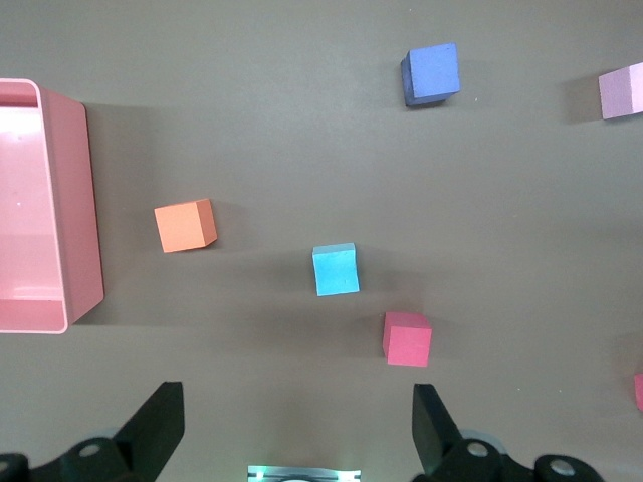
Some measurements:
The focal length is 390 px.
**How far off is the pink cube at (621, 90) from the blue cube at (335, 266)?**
about 0.449 meters

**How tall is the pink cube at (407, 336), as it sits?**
about 0.061 meters

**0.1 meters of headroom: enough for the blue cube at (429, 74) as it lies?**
yes

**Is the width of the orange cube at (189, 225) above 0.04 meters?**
yes

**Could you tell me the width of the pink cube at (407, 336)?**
about 0.065 meters

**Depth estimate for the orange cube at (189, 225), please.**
about 0.527 meters

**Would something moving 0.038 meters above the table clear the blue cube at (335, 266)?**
no

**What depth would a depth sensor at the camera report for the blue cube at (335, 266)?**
about 0.533 meters

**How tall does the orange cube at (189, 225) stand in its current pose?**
about 0.063 meters

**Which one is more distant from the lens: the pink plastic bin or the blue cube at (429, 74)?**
the pink plastic bin

